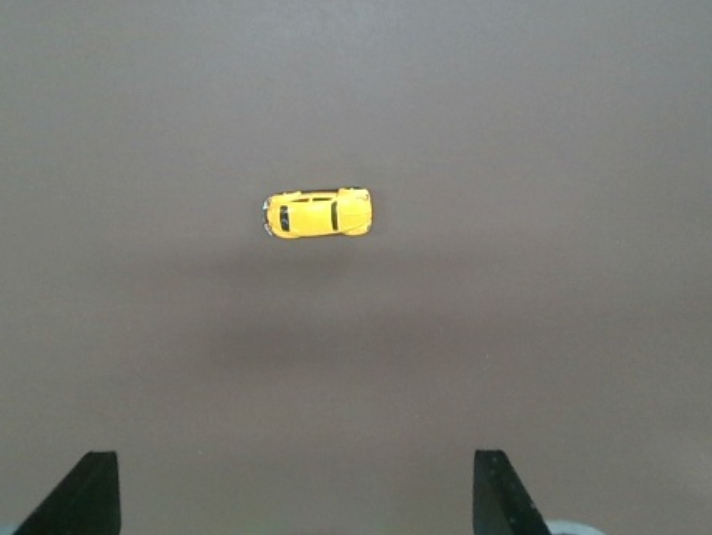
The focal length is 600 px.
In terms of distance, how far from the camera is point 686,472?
2.357 feet

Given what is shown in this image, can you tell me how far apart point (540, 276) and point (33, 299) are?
0.55 meters

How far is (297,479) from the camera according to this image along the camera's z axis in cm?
71.0

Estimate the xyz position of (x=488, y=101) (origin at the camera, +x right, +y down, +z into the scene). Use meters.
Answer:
(0.133, -0.166, 0.600)

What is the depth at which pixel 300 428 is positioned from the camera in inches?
27.26

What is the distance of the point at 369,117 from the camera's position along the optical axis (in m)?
0.60

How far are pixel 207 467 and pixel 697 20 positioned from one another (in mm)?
702

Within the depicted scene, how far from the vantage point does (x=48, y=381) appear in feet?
2.20

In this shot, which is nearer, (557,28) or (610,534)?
(557,28)

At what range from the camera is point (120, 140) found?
60.1 cm

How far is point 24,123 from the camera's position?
0.59 m

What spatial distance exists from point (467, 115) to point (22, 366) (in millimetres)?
555

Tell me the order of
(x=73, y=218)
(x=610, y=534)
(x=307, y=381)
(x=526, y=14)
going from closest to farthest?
1. (x=526, y=14)
2. (x=73, y=218)
3. (x=307, y=381)
4. (x=610, y=534)

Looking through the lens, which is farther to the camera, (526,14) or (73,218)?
(73,218)

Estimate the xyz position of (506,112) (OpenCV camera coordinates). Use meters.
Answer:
(0.151, -0.156, 0.603)

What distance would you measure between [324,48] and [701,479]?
647 millimetres

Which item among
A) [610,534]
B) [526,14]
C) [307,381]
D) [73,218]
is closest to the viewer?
[526,14]

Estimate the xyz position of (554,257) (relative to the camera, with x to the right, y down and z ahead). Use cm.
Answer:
(20.9, -1.1, 64.5)

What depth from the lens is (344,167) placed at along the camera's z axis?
24.18 inches

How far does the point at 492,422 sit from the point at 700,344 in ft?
0.80

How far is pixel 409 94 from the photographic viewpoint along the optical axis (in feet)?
1.95

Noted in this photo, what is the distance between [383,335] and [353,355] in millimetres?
40
